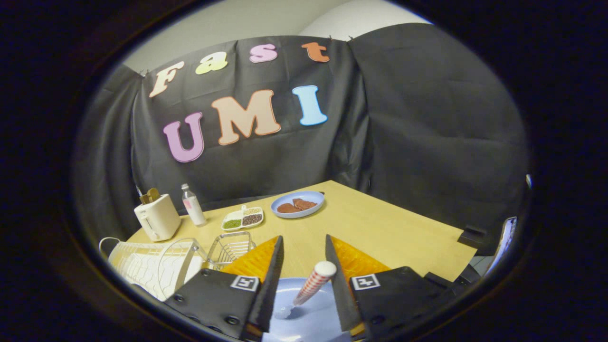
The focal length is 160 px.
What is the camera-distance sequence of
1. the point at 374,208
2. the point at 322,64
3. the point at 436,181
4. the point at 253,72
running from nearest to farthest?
the point at 374,208 < the point at 436,181 < the point at 253,72 < the point at 322,64

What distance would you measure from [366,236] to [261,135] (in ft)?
2.649

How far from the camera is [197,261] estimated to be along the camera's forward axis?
268 mm

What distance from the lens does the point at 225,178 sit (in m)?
0.853

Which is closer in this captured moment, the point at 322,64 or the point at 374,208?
the point at 374,208

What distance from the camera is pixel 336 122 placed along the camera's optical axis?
3.048ft

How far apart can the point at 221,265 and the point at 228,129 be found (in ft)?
2.760

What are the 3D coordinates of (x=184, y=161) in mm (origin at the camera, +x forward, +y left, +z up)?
(744, 766, 115)

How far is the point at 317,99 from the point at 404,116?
0.570 meters

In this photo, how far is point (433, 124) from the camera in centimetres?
55.0

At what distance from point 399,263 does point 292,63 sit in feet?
4.186

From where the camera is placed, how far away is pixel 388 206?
0.459 metres

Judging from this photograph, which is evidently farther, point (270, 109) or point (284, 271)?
point (270, 109)

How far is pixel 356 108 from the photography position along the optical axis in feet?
3.129

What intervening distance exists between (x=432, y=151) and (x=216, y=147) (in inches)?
47.58

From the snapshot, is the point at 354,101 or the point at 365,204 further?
the point at 354,101

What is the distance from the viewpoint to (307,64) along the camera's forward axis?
82.4 cm

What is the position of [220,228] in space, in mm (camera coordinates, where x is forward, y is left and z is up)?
(493, 328, -223)

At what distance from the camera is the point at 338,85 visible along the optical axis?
899 mm

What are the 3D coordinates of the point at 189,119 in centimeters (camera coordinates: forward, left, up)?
(69.6, 72.7, 40.9)

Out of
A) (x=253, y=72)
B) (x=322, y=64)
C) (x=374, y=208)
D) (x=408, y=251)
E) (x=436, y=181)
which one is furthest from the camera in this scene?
(x=322, y=64)

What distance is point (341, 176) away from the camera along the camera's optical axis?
100.8cm

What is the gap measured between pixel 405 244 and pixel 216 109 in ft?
3.663
